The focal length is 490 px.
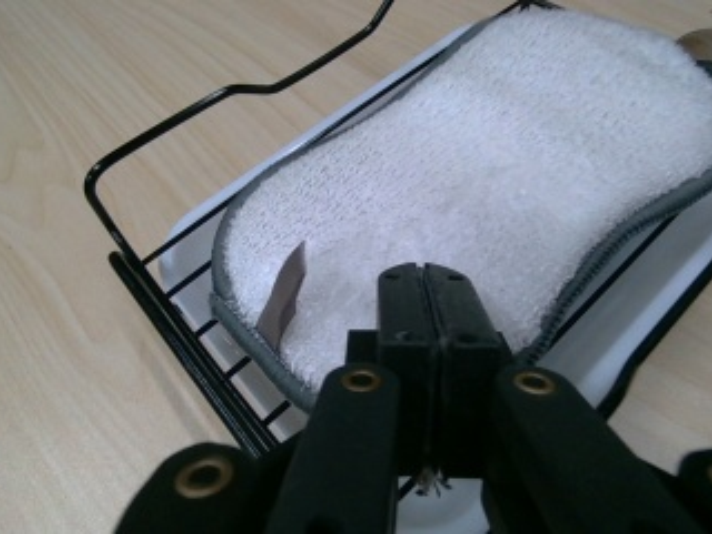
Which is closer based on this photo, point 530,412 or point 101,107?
point 530,412

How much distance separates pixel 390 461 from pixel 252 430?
0.179ft

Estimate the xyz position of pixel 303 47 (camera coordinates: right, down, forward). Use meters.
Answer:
(-0.028, -0.118, 0.260)

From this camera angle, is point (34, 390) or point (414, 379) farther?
point (34, 390)

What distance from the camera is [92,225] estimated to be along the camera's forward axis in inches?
8.36

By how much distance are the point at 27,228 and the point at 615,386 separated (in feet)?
0.793

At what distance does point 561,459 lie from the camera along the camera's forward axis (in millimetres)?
54

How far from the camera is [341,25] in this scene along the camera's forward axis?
267 mm

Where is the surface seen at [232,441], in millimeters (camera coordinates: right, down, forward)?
(-39, 56, 155)

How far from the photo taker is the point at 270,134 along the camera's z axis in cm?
22.8

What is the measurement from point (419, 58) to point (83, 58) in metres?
0.193

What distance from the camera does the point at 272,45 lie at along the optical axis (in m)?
0.265

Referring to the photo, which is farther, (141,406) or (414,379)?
(141,406)

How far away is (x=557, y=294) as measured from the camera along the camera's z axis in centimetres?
10.8

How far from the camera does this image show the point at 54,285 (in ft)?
0.649

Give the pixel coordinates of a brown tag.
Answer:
(283, 294)

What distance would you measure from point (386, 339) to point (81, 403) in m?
0.141

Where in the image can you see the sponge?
(490,167)

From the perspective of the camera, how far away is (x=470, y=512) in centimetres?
13.4
